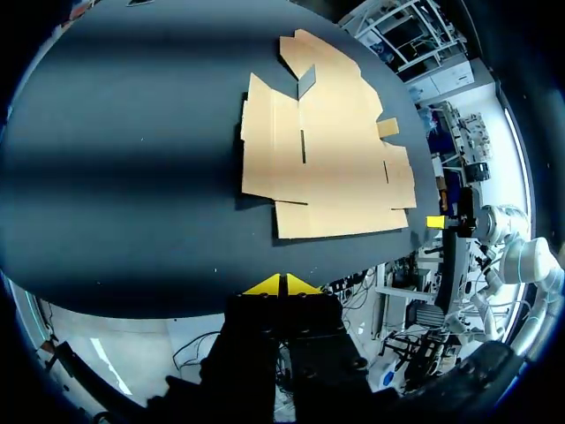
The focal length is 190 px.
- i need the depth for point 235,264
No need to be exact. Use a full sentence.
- The picture puts point 235,264 at a depth of 16 centimeters.
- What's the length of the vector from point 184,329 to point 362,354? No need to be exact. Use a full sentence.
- Point 362,354 lies at a distance from point 184,329 of about 173 centimeters.
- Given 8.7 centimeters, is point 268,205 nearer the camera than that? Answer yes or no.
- no
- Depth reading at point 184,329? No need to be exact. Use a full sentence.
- The z-distance from the camera to point 184,329 is 63 centimeters.
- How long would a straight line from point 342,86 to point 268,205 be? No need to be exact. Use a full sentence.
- Point 342,86 and point 268,205 sit about 27 centimeters from each other.
